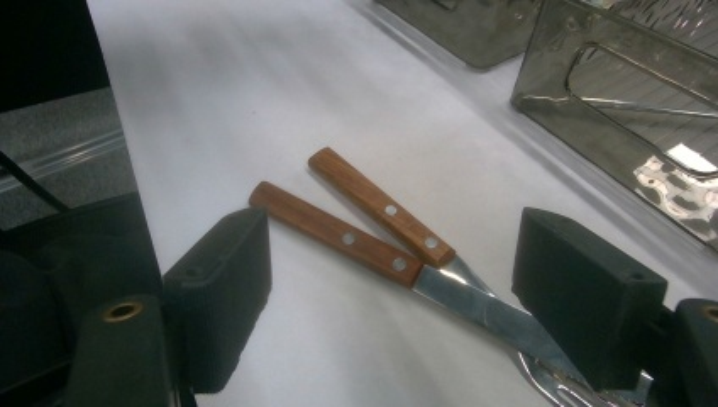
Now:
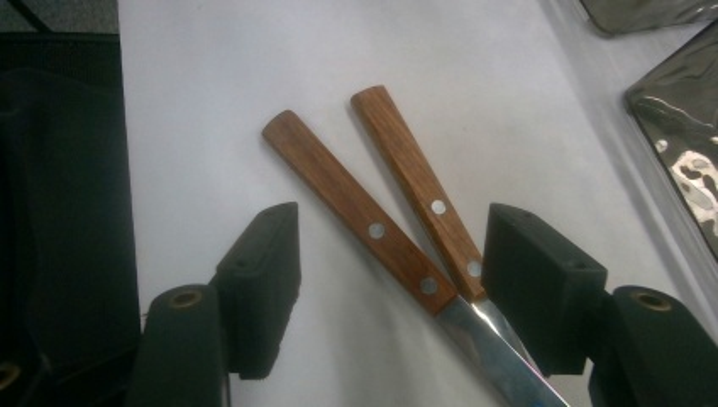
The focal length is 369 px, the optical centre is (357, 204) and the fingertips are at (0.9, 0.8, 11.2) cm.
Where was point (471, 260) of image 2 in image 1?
[427, 237]
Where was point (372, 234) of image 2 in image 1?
[345, 242]
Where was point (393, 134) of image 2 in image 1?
[343, 174]
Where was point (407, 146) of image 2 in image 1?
[356, 179]
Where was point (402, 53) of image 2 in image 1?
[338, 125]
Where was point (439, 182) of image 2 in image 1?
[386, 194]
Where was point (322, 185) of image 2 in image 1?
[300, 222]
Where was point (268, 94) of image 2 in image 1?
[248, 175]
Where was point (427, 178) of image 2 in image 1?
[377, 194]
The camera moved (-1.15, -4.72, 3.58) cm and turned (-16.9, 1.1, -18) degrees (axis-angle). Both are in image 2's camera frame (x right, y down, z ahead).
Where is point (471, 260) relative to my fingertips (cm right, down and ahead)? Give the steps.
Match in image 1: (427, 237)
Lens distortion: small
Without the rotation = (427, 237) rotated by (16.9, -1.1, 18) degrees = (424, 148)
Disparity in y = 148 − 260 = -112 px
Pixels from centre = 148 − 204 = -56 px
Depth = (focal length × move down − pixels from centre × move ahead) / disparity = (369 × (-4.72) − (-56) × 3.58) / (-112) = (-1741.68 − (-200.48)) / (-112) = -1541.2 / (-112) = 13.8 cm
Right of the camera = (x − centre x) × depth / focal length = (471 − 357) × 13.8 / 369 = 4.3 cm
Down from the camera = (y − centre y) × depth / focal length = (260 − 204) × 13.8 / 369 = 2.1 cm
Offset = (right, down, depth) − fingertips = (4.3, 2.1, 13.8) − (0.9, 0.8, 11.2) = (3.4, 1.3, 2.6) cm
Between the fingers? no
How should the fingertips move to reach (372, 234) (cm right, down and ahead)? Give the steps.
Match in image 1: (345, 242)
Lens distortion: small
Without the rotation = (345, 242) rotated by (16.9, -1.1, 18) degrees = (344, 127)
Disparity in y = 127 − 234 = -107 px
Pixels from centre = 127 − 204 = -77 px
Depth = (focal length × move down − pixels from centre × move ahead) / disparity = (369 × (-4.72) − (-77) × 3.58) / (-107) = (-1741.68 − (-275.66)) / (-107) = -1466.02 / (-107) = 13.7 cm
Right of the camera = (x − centre x) × depth / focal length = (372 − 357) × 13.7 / 369 = 0.6 cm
Down from the camera = (y − centre y) × depth / focal length = (234 − 204) × 13.7 / 369 = 1.1 cm
Offset = (right, down, depth) − fingertips = (0.6, 1.1, 13.7) − (0.9, 0.8, 11.2) = (-0.3, 0.3, 2.5) cm
Between the fingers? no
